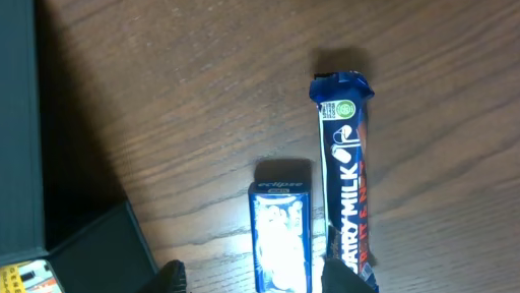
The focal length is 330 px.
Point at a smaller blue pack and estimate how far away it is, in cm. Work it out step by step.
Position in the image: (278, 199)
Edges: (253, 239), (310, 238)
Apparent size = sqrt((310 - 253)^2 + (239 - 238)^2) = 57 px
Actual size ≈ 3.7 cm
Distance from the camera = focal length * actual size / apparent size = 330 * 3.7 / 57 = 21.4 cm
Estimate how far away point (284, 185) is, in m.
0.211
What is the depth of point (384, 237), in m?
0.220
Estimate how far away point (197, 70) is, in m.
0.213
